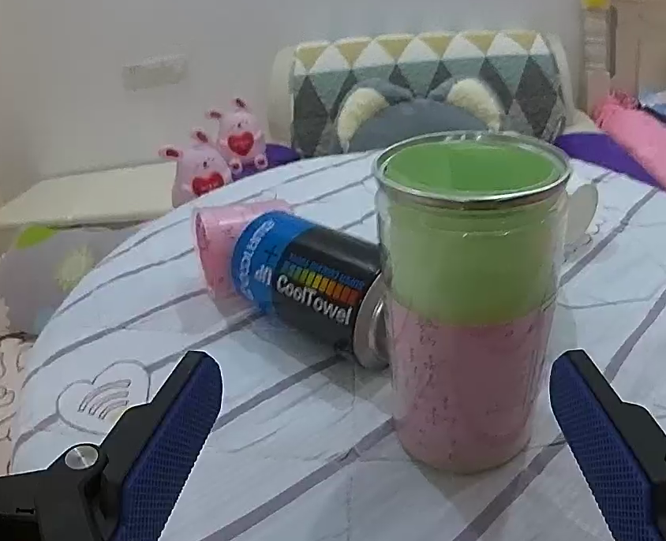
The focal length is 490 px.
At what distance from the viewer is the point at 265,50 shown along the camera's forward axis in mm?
1253

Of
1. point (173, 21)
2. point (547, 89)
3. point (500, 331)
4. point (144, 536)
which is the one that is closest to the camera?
point (144, 536)

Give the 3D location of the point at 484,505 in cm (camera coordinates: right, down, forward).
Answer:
(5.8, 9.7, 17.4)

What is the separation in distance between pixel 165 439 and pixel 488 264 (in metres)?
0.102

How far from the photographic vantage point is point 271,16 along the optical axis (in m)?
1.196

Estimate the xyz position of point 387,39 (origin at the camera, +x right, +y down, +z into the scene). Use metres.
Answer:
(0.130, -0.581, 1.124)

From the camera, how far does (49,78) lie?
4.582ft

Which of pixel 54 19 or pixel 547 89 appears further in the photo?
pixel 54 19

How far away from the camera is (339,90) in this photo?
1.092 meters

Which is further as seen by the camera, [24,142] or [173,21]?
[24,142]

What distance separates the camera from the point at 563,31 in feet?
3.526

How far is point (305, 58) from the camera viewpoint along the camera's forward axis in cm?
113.9

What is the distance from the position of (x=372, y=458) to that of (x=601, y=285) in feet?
0.625

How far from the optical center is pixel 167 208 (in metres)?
1.150

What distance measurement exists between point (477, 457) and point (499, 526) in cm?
3.2

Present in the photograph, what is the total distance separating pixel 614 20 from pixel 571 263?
3.614ft

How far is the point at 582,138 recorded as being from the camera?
924 mm

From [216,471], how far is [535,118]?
104.9cm

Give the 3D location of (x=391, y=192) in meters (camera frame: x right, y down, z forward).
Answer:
(0.018, -0.024, 0.146)

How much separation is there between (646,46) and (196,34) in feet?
4.186

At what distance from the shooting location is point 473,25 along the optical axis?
3.671 feet

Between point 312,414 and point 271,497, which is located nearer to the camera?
point 271,497

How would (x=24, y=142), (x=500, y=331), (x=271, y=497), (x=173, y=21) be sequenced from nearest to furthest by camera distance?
(x=500, y=331)
(x=271, y=497)
(x=173, y=21)
(x=24, y=142)
